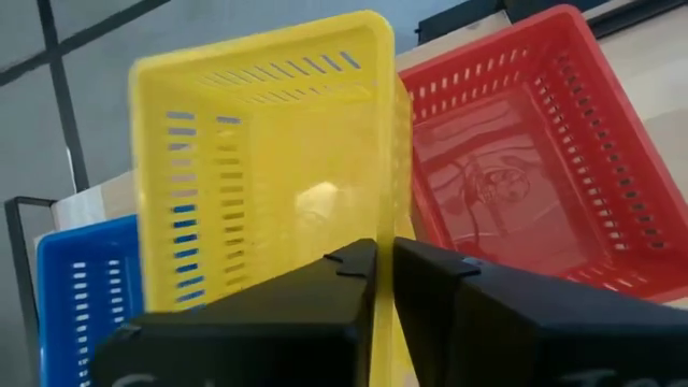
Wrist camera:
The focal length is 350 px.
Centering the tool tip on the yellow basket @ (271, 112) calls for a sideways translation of 4.9 centimetres left.
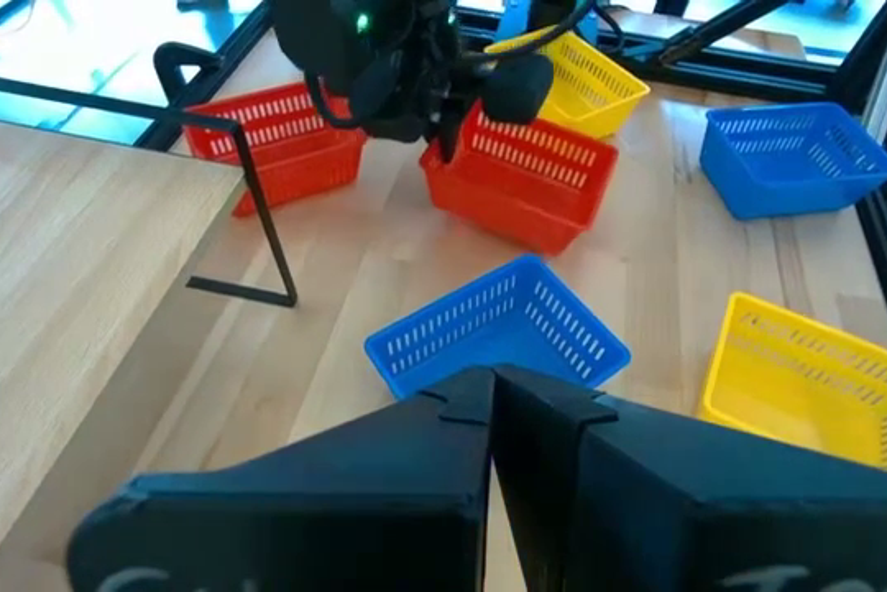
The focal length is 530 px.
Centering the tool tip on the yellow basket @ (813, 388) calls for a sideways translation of 29.1 centimetres right.
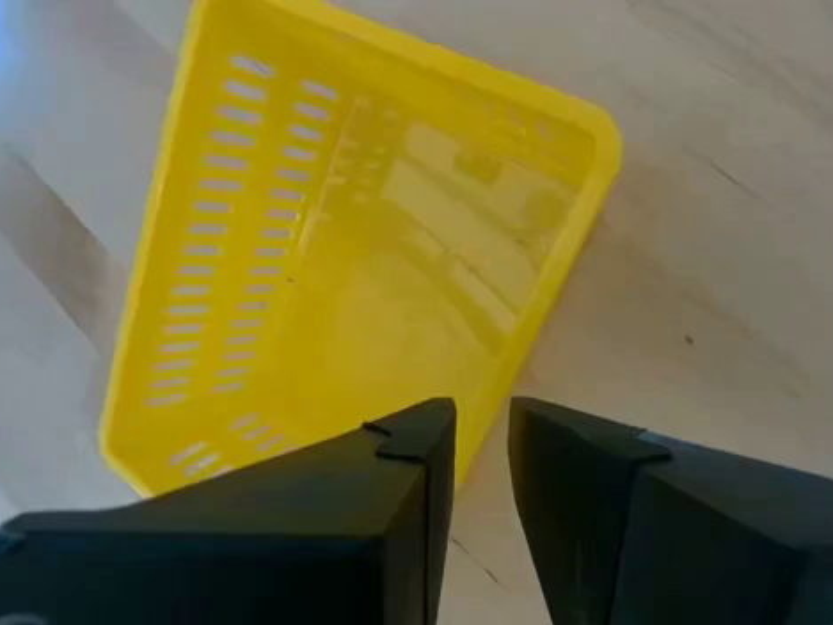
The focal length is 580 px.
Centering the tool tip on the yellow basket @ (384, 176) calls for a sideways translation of 2.6 centimetres left.
